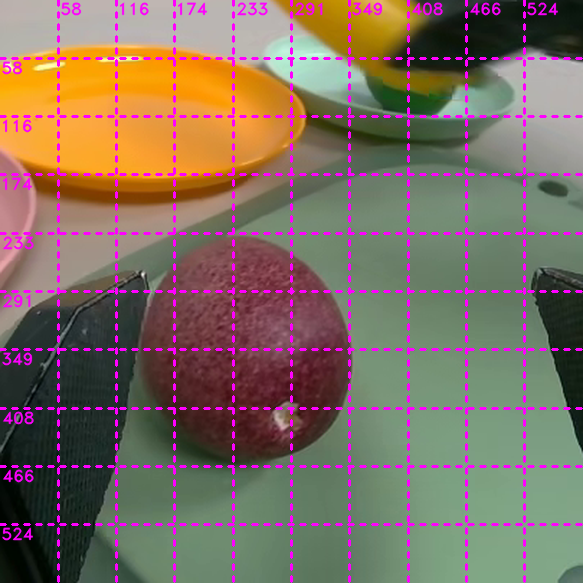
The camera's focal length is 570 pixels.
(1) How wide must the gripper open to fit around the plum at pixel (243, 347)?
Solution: 61 millimeters.
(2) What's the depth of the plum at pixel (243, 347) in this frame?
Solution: 140 millimeters.
